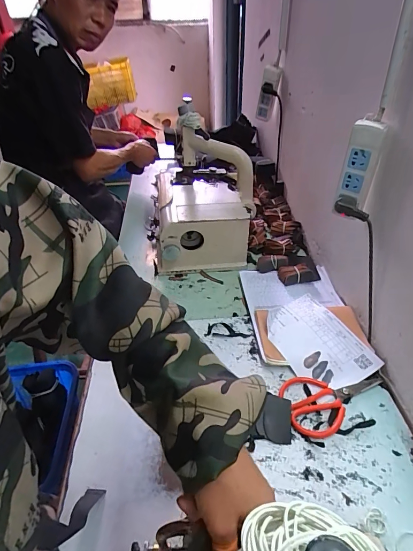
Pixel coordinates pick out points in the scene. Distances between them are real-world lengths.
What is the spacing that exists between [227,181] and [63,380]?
85.2 centimetres

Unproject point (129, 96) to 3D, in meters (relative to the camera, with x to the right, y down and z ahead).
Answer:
(-0.529, -1.233, 2.357)

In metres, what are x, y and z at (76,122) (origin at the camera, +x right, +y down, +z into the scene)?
(-0.335, -0.395, 0.881)

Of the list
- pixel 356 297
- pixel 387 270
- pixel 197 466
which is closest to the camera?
pixel 197 466

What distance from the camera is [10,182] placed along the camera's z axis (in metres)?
0.301

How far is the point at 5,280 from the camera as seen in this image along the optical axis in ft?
0.863

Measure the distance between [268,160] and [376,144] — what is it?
63.3cm

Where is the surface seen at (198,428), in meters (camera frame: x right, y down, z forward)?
(-0.006, 0.124, 0.279)

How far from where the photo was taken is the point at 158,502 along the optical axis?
18.52 inches

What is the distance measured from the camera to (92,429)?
55.4 cm

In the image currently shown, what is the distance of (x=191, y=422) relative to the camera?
285mm

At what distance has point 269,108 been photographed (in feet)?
3.537

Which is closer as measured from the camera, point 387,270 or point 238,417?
point 238,417

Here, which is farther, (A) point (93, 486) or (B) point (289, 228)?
(B) point (289, 228)

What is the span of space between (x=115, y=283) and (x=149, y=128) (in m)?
2.597

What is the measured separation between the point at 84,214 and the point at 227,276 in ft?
1.862

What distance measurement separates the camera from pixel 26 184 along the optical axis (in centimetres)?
30.4

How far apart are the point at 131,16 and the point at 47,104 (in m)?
1.885

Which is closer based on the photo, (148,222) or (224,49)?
(148,222)

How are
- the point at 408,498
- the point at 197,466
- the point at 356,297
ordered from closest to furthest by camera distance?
the point at 197,466 < the point at 408,498 < the point at 356,297

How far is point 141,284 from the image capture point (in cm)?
32.6

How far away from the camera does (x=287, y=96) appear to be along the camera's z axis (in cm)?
96.0

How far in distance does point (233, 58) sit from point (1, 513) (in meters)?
2.461
